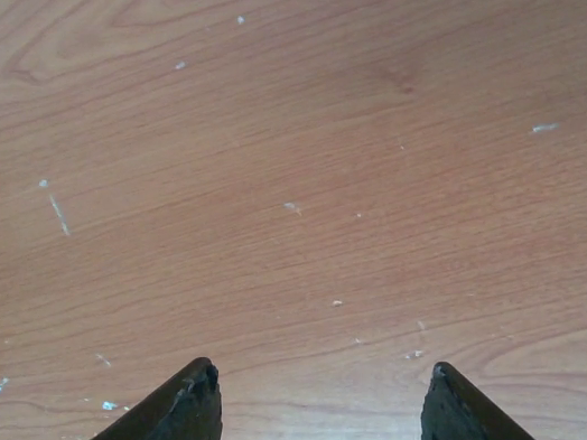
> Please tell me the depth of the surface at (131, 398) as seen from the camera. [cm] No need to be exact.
23
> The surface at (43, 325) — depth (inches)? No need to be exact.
10
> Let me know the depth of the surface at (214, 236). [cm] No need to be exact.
21
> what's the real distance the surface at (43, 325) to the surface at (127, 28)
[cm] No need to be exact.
17
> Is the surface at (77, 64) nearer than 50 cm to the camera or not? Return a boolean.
true
